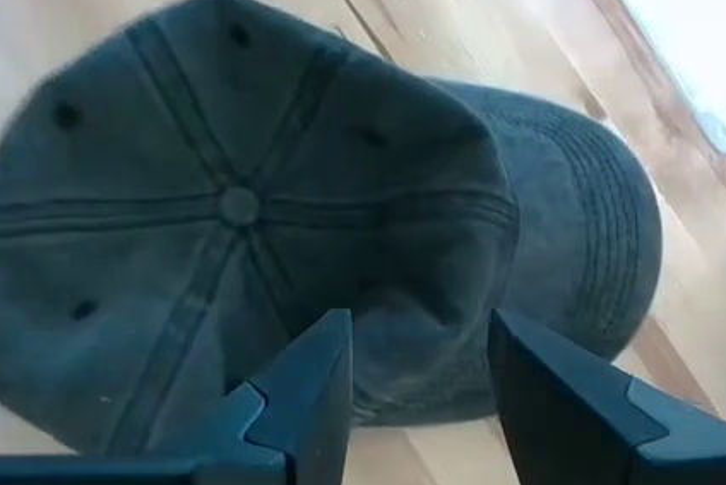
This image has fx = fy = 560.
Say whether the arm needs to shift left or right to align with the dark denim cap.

left

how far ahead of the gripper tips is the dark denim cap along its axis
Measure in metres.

0.100

